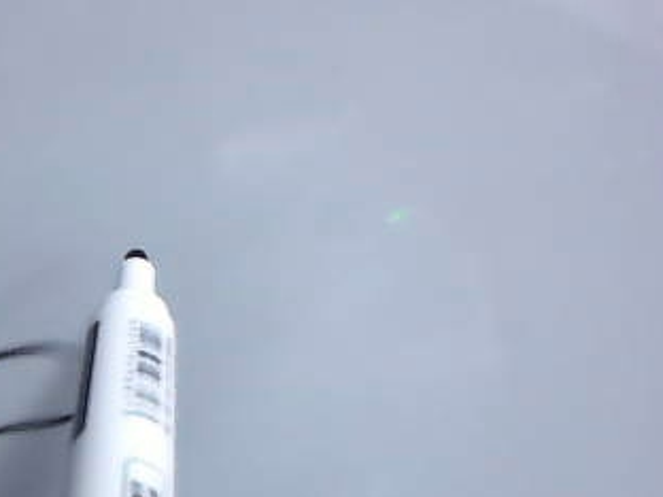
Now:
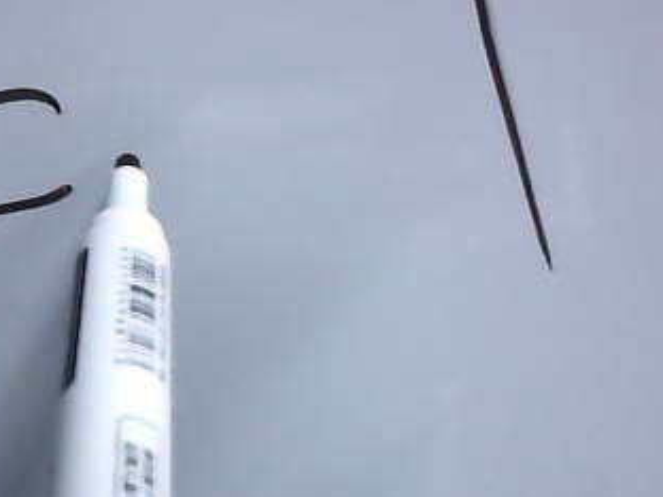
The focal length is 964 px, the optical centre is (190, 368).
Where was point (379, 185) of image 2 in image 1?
[308, 425]
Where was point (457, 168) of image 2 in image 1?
[364, 416]
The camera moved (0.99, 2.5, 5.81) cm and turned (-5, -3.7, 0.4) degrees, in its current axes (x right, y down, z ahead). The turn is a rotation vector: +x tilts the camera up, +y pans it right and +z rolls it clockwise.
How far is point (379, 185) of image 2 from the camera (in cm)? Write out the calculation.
In image 1: (308, 425)
Lens distortion: small
Without the rotation = (308, 425) rotated by (5, 3.7, -0.4) degrees = (372, 340)
Parallax in y = 340 − 185 = 155 px
Pixels from centre = 340 − 368 = -28 px
Depth = (focal length × move down − pixels from centre × move ahead) ÷ parallax = (964 × 2.5 − (-28) × 5.81) ÷ 155 = (2410 − (-162.68)) ÷ 155 = 2572.68 ÷ 155 = 16.6 cm
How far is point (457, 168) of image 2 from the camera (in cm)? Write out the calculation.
In image 1: (364, 416)
Lens distortion: small
Without the rotation = (364, 416) rotated by (5, 3.7, -0.4) degrees = (429, 330)
Parallax in y = 330 − 168 = 162 px
Pixels from centre = 330 − 368 = -38 px
Depth = (focal length × move down − pixels from centre × move ahead) ÷ parallax = (964 × 2.5 − (-38) × 5.81) ÷ 162 = (2410 − (-220.78)) ÷ 162 = 2630.78 ÷ 162 = 16.2 cm
